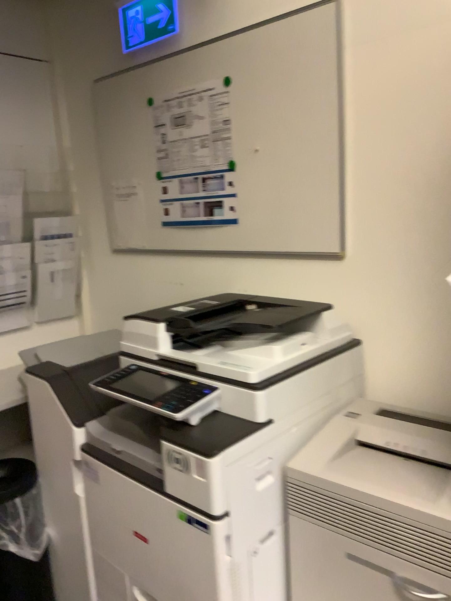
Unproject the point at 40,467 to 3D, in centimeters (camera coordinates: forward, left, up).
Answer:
(177, 65, -61)

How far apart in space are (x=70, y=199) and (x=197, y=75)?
3.21 feet

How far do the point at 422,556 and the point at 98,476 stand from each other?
0.88 metres

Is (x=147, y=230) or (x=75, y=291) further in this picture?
(x=75, y=291)

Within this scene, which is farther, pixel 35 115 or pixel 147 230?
pixel 35 115

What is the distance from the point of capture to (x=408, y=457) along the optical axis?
4.11 ft

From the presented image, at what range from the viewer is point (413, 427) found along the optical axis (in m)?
1.32

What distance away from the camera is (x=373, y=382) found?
1574 mm

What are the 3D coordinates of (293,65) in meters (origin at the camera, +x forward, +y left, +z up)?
(1.56, -0.21, 0.71)

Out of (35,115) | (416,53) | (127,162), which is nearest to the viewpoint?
(416,53)

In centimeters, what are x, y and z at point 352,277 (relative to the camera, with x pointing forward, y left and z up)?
(157, -40, 5)

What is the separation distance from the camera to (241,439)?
1.18 meters

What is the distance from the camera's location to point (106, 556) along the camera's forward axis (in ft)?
4.92

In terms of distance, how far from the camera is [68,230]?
2.44m

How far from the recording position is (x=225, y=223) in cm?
186

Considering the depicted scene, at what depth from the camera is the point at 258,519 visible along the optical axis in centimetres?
126

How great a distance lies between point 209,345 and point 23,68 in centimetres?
167

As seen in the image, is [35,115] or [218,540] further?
[35,115]

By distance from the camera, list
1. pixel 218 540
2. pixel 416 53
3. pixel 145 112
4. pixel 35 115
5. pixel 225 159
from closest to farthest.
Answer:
pixel 218 540 → pixel 416 53 → pixel 225 159 → pixel 145 112 → pixel 35 115

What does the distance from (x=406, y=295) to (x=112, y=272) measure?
4.59 feet

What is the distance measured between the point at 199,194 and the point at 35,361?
877 millimetres

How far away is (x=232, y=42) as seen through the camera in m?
1.70

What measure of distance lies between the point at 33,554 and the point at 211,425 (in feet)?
3.17
